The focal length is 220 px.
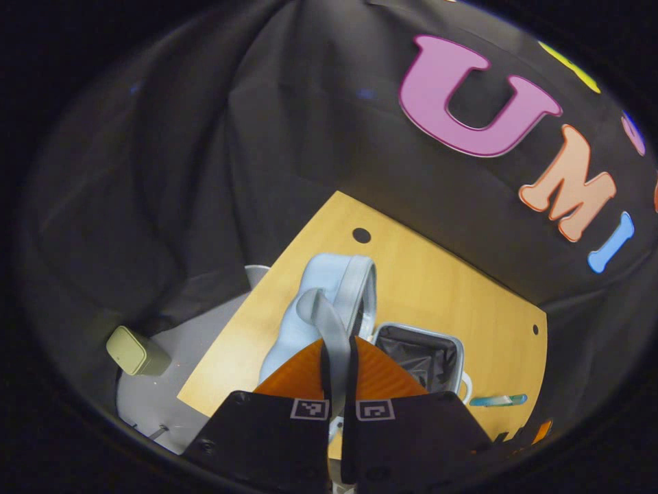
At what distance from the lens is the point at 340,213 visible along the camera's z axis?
0.61 metres

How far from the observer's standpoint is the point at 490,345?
0.45 metres

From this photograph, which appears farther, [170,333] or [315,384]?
[170,333]

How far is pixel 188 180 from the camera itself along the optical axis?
1.629 feet

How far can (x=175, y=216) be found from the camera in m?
0.53

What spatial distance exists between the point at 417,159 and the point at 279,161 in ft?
1.27

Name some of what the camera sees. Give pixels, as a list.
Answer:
- small beige box (136,350)

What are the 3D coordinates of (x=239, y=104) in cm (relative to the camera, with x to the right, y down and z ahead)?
(-24.9, -43.2, 43.5)

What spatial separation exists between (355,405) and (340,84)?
562 millimetres

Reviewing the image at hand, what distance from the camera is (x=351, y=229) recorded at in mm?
581

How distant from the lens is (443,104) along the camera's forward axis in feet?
0.99

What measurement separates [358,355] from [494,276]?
74.5cm

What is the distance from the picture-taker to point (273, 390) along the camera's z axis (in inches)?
3.04

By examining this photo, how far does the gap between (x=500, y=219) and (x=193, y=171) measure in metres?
0.84

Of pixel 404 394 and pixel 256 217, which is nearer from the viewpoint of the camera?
pixel 404 394

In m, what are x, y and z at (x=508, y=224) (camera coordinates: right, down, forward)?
(0.480, -0.074, 0.441)

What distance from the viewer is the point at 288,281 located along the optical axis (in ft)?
1.45

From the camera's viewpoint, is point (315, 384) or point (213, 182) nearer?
point (315, 384)
